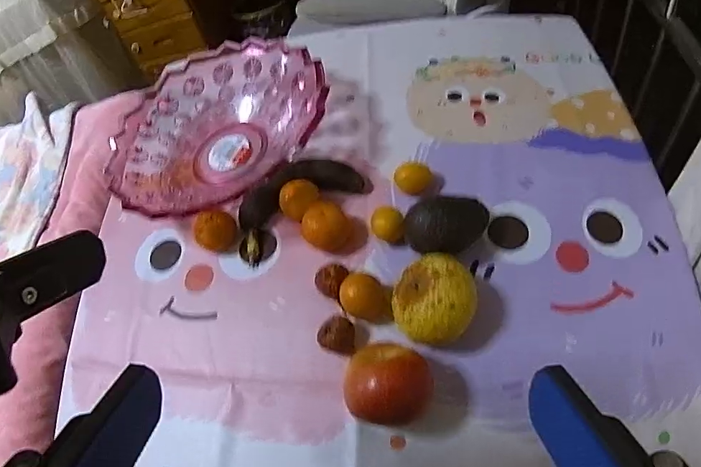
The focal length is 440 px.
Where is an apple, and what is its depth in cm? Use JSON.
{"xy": [388, 385], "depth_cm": 29.5}
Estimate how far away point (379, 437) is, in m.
0.328
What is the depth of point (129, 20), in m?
1.294
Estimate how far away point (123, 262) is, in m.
0.469
